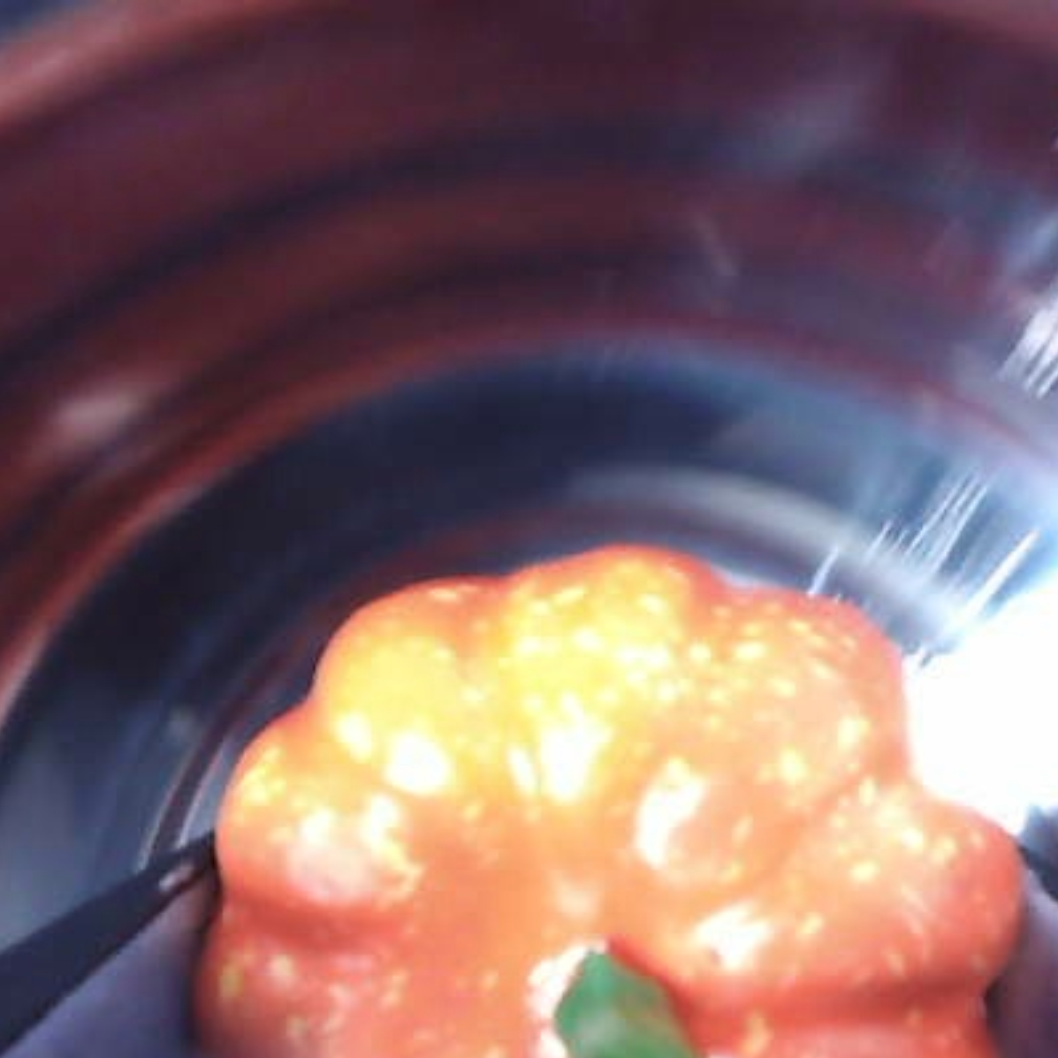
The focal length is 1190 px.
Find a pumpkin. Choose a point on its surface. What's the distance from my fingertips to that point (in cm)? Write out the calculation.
Where the fingertips would meet: pixel (603, 863), depth: about 13.4 cm
Pumpkin: pixel (611, 847), depth: about 10.3 cm
Ahead = object depth - fingertip depth = 10.3 - 13.4 = -3.1 cm
Right of the fingertips: about 0.1 cm
Down from the fingertips: about -0.7 cm
Straight-line distance = sqrt(ahead^2 + right^2 + down^2) = sqrt((-3.1)^2 + 0.1^2 + (-0.7)^2) = 3.2 cm
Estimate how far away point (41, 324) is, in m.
0.15
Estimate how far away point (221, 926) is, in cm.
11.5
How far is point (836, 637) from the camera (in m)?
0.12
